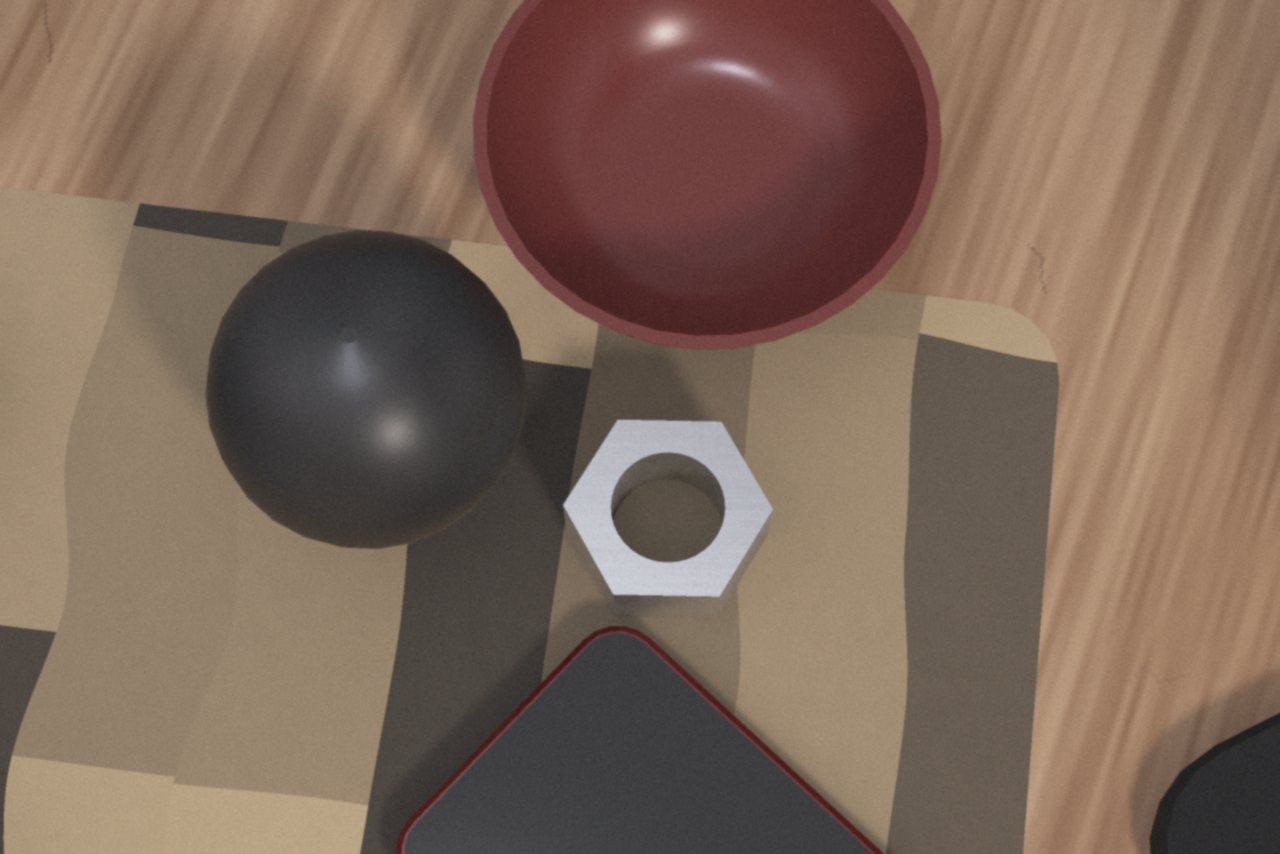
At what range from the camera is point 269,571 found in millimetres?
525

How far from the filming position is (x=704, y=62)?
1.828 ft

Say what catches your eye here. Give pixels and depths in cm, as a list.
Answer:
- nut (681, 461): 51.7 cm
- ball (366, 389): 47.0 cm

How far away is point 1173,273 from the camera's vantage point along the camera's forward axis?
54.7 centimetres

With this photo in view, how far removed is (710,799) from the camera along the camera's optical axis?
50.1 centimetres

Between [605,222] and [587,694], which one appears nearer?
[587,694]

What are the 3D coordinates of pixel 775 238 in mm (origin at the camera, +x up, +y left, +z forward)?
(43, -31, 545)

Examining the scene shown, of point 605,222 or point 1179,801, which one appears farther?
point 605,222

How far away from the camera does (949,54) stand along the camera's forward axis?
0.564m

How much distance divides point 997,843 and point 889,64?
0.173m

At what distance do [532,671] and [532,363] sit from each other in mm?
71

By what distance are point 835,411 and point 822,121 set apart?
69mm

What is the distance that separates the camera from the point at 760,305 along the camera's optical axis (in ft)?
1.750

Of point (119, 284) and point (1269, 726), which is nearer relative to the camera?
point (1269, 726)

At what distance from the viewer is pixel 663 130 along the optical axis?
0.553 meters

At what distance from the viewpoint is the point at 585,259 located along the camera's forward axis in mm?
538

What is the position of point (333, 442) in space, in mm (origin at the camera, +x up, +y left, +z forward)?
(-3, 60, 471)

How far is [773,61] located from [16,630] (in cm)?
21.3
